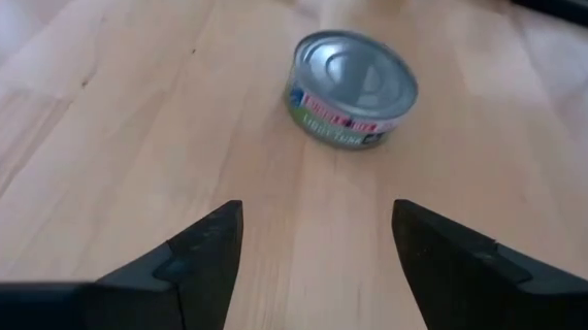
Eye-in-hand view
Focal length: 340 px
- whether point column 122, row 194 is farther from the viewer than point column 499, row 22
Options: Yes | No
- No
- What's the distance from my viewpoint to point column 401, row 220?
Options: 203 millimeters | 100 millimeters
- 100 millimeters
- At what distance from the camera does point column 149, row 79 appear?
Options: 214 millimeters | 429 millimeters | 107 millimeters
- 214 millimeters
- Which object lies further away from the lens, point column 393, row 20 or point column 155, row 277?
Options: point column 155, row 277 | point column 393, row 20
- point column 393, row 20
